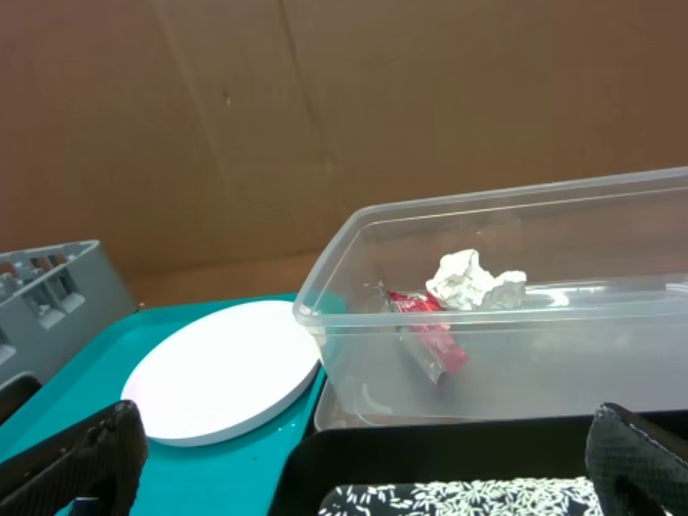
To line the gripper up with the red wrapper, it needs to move 4.1 centimetres right.
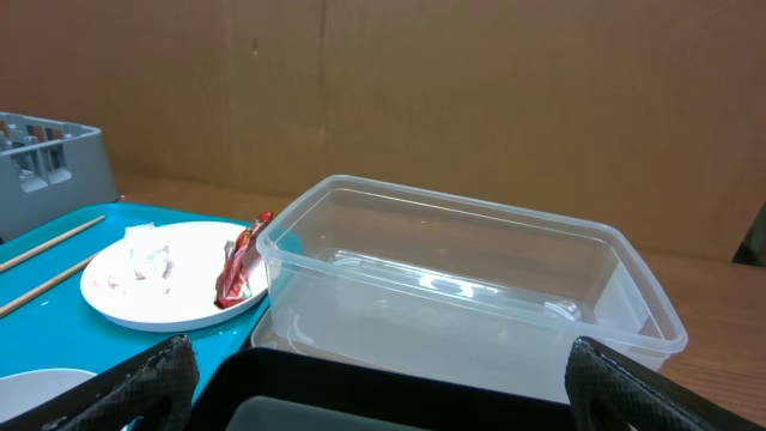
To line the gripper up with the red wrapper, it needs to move 14.9 centimetres left.
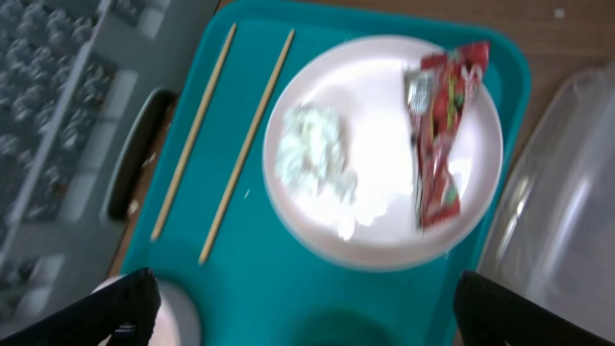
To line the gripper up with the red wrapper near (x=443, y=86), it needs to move 9.7 centimetres right.
